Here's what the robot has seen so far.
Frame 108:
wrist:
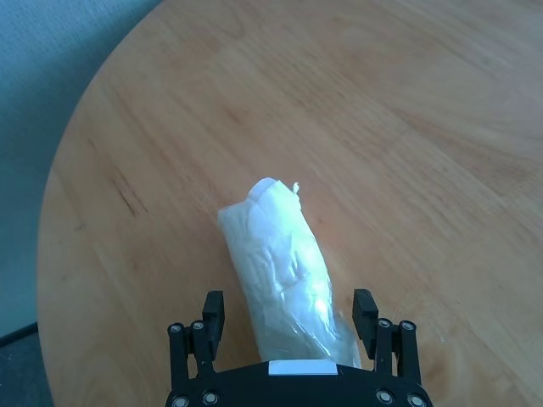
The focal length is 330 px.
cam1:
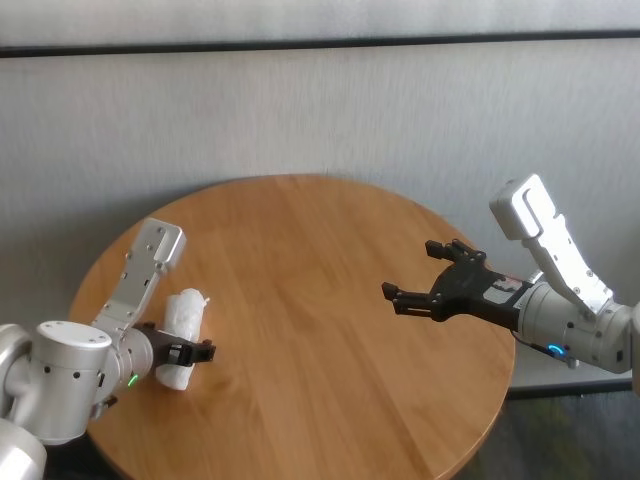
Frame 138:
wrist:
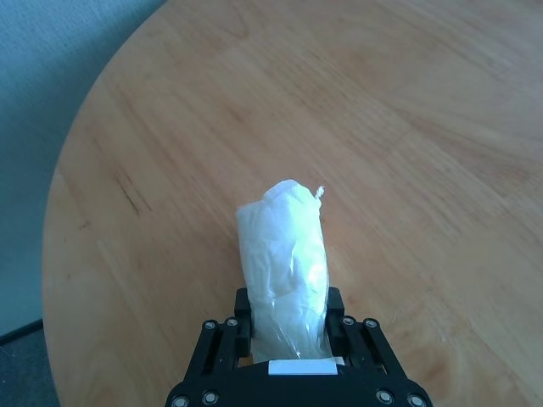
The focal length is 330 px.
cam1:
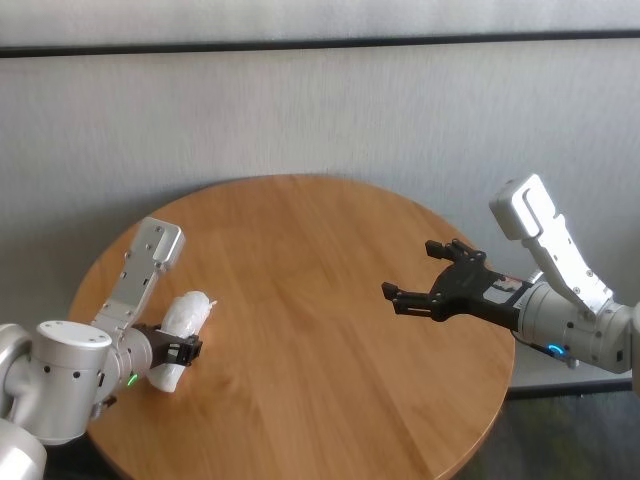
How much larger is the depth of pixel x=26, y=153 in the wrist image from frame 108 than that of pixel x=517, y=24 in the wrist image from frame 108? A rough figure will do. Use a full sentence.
Pixel x=26, y=153 in the wrist image from frame 108 is more remote from the camera than pixel x=517, y=24 in the wrist image from frame 108 by 20 cm.
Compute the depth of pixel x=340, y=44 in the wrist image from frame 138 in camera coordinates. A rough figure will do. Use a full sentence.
Pixel x=340, y=44 in the wrist image from frame 138 appears at a camera distance of 28 cm.
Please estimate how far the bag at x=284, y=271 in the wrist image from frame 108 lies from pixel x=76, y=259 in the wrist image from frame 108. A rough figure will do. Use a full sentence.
In the real scene, the bag at x=284, y=271 in the wrist image from frame 108 and pixel x=76, y=259 in the wrist image from frame 108 are separated by 15 cm, point to point.
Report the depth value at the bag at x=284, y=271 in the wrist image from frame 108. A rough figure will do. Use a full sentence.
The z-distance from the camera to the bag at x=284, y=271 in the wrist image from frame 108 is 16 cm.
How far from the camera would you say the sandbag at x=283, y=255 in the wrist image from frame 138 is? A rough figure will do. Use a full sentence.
The estimated depth of the sandbag at x=283, y=255 in the wrist image from frame 138 from the camera is 15 cm.
